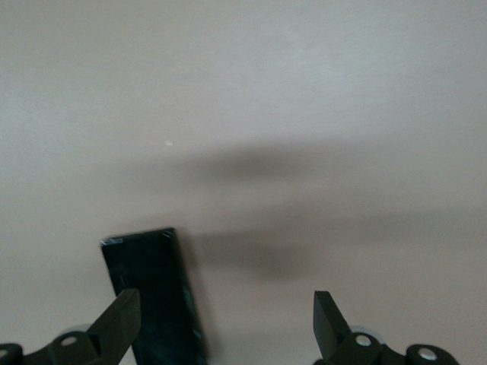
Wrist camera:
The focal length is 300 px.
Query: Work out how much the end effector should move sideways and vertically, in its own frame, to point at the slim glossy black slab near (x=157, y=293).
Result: left by 0.07 meters / down by 0.05 meters
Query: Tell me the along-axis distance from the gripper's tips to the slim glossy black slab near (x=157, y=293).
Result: 0.10 meters
